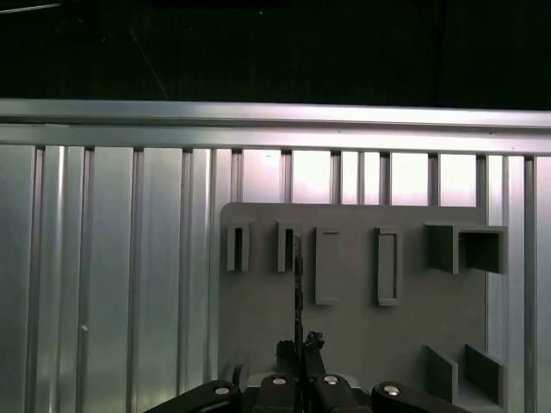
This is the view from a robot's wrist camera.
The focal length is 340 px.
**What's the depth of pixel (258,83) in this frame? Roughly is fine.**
42in.

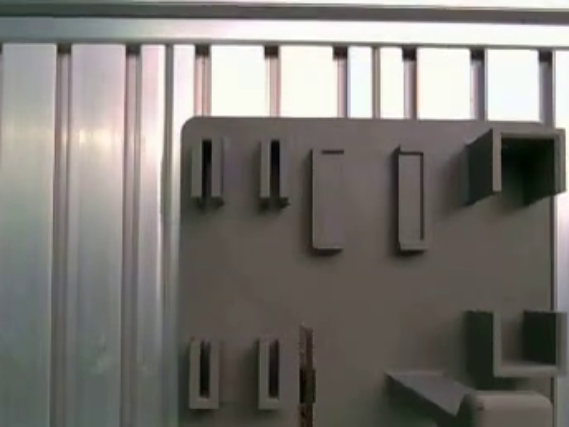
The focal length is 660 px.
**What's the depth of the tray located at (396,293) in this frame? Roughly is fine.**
14in.

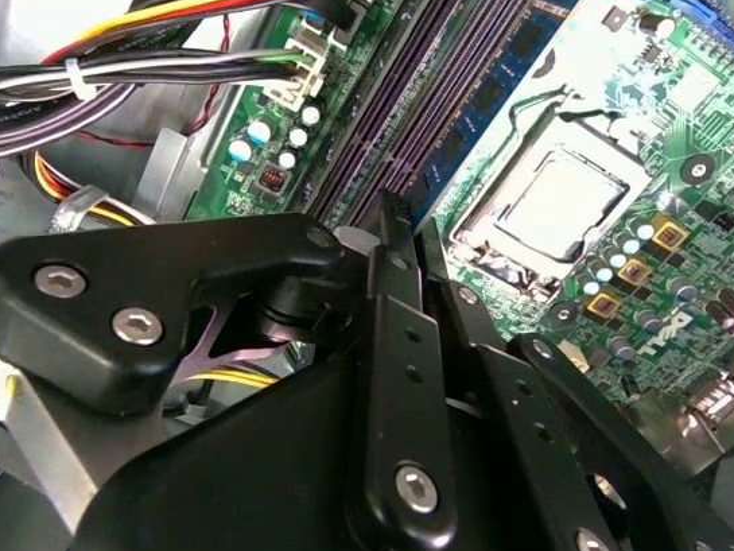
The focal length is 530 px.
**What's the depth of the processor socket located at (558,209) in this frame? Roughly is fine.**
8in.

